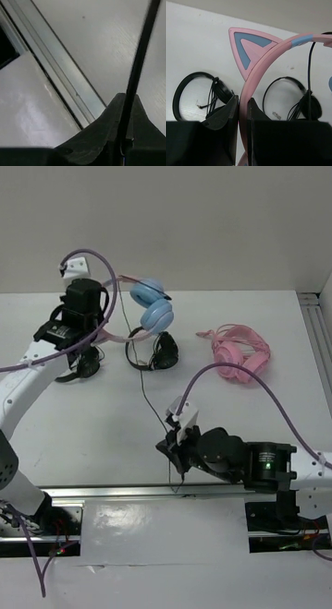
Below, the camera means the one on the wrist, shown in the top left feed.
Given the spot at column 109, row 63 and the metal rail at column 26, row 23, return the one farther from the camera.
The metal rail at column 26, row 23
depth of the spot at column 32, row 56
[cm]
39.6 centimeters
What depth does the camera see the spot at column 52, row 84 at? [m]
0.384 meters
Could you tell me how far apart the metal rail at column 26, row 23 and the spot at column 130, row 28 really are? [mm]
155 millimeters
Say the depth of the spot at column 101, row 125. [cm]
9.9 centimeters
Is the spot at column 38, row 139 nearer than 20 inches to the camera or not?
Yes
